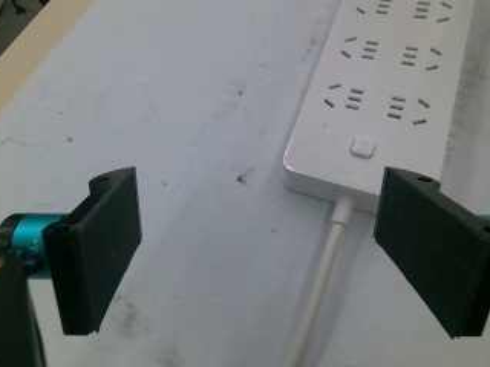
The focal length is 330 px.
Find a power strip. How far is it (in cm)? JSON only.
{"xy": [375, 113], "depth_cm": 20.3}
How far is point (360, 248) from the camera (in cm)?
20.1
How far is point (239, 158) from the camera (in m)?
0.242
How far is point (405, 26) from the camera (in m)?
0.225
